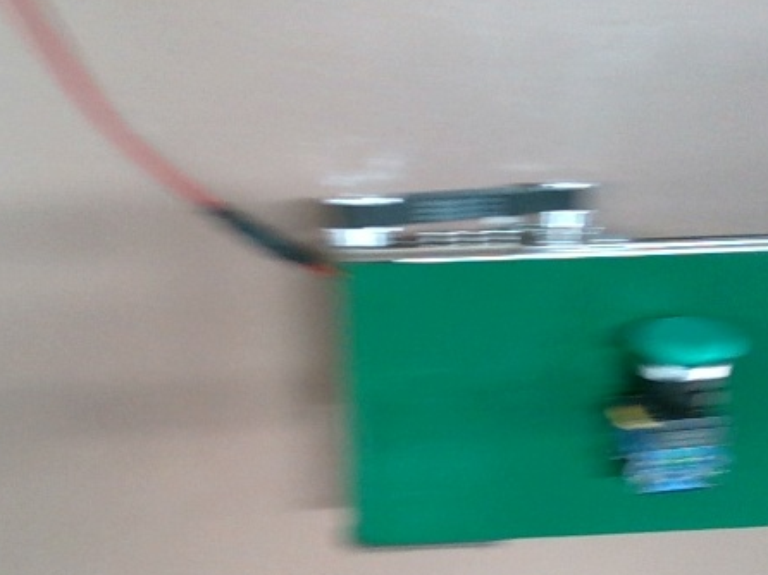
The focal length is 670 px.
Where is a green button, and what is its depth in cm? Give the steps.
Position in the image: (675, 341)
Edge pixels: (625, 341), (748, 341)
Span in pixels = 748 - 625 = 123 px
Real span ≈ 5.6 cm
Depth = focal length · real span / span in pixels = 670 · 5.6 / 123 = 30.5 cm
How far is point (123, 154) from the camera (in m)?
0.338
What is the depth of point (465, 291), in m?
0.299
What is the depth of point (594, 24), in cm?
32.5
